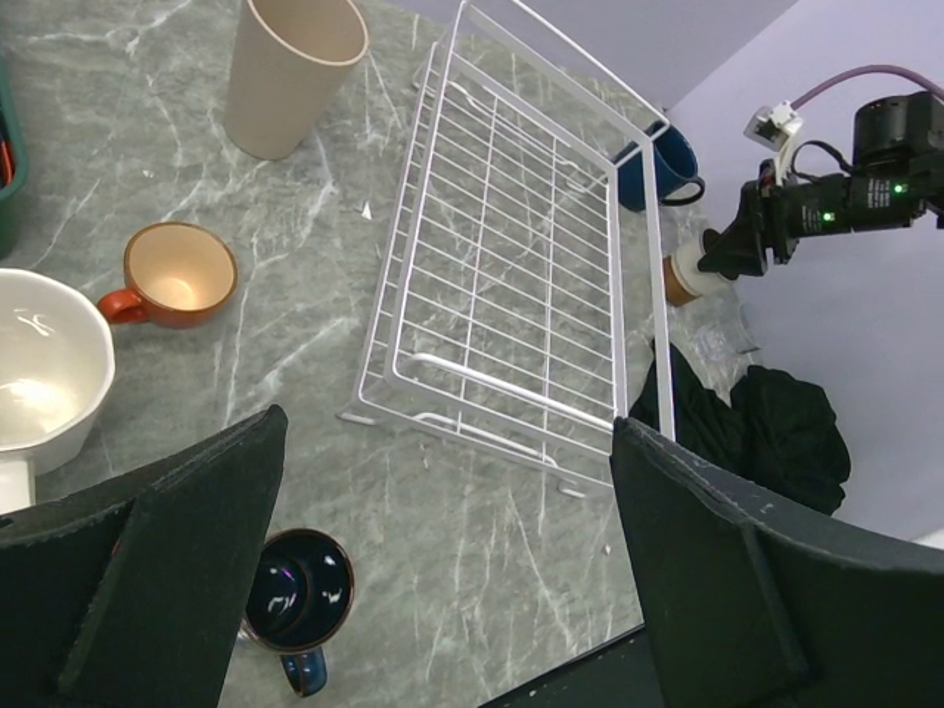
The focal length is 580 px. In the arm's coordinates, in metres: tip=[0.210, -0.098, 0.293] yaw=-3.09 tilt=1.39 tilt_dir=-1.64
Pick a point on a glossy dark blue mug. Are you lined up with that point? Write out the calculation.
Glossy dark blue mug: pixel (300, 604)
Going straight down, the gripper lands at: (213, 554)
Offset right in the picture ≈ 0.044 m
Offset up in the picture ≈ -0.029 m
Picture right, in the arm's axes = (cos(yaw), sin(yaw)) = (cos(-3.09), sin(-3.09)) = (-0.999, -0.052)
Picture up, in the arm's axes = (-sin(yaw), cos(yaw)) = (0.052, -0.999)
Move = offset right · picture right + offset up · picture up = 0.044 · (-0.999, -0.052) + (-0.029) · (0.052, -0.999) = (-0.045, 0.027) m
New position = tip + move = (0.210, -0.098) + (-0.045, 0.027) = (0.165, -0.071) m
Length of the move = √((-0.045)² + 0.027²) = 0.052 m
Lined up (within 0.02 m)? 0.052 ≥ 0.02, so no
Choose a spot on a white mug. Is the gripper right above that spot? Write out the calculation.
White mug: pixel (56, 350)
Going straight down, the gripper lands at: (213, 554)
Offset right in the picture ≈ -0.106 m
Offset up in the picture ≈ 0.074 m
Picture right, in the arm's axes = (cos(yaw), sin(yaw)) = (cos(-3.09), sin(-3.09)) = (-0.999, -0.052)
Picture up, in the arm's axes = (-sin(yaw), cos(yaw)) = (0.052, -0.999)
Move = offset right · picture right + offset up · picture up = -0.106 · (-0.999, -0.052) + 0.074 · (0.052, -0.999) = (0.110, -0.068) m
New position = tip + move = (0.210, -0.098) + (0.110, -0.068) = (0.320, -0.166) m
Length of the move = √(0.110² + (-0.068)²) = 0.129 m
Lined up (within 0.02 m)? 0.129 ≥ 0.02, so no
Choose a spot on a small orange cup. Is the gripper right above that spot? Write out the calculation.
Small orange cup: pixel (182, 273)
Going straight down, the gripper lands at: (213, 554)
Offset right in the picture ≈ -0.062 m
Offset up in the picture ≈ 0.158 m
Picture right, in the arm's axes = (cos(yaw), sin(yaw)) = (cos(-3.09), sin(-3.09)) = (-0.999, -0.052)
Picture up, in the arm's axes = (-sin(yaw), cos(yaw)) = (0.052, -0.999)
Move = offset right · picture right + offset up · picture up = -0.062 · (-0.999, -0.052) + 0.158 · (0.052, -0.999) = (0.070, -0.155) m
New position = tip + move = (0.210, -0.098) + (0.070, -0.155) = (0.280, -0.253) m
Length of the move = √(0.070² + (-0.155)²) = 0.170 m
Lined up (within 0.02 m)? 0.170 ≥ 0.02, so no
